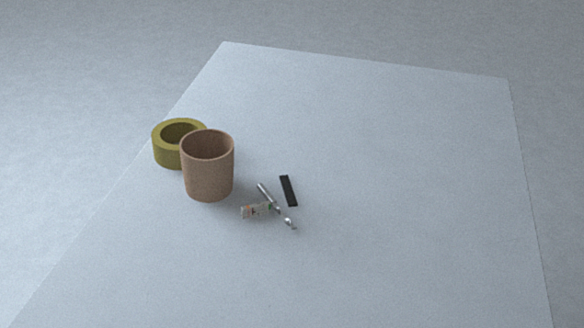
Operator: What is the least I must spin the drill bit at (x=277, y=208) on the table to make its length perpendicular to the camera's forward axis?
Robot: 59°
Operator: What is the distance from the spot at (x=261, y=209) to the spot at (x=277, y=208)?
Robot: 1.2 in
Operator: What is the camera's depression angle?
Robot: 38°
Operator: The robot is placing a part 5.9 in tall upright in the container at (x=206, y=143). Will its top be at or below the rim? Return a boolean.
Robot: False
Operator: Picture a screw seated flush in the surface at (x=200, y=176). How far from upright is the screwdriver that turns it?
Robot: 88°
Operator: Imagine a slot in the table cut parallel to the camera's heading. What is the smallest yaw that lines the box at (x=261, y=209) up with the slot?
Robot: 65°
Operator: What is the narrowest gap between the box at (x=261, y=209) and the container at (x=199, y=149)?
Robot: 2.0 in
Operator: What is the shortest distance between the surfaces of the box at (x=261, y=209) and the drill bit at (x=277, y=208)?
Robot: 0.2 in
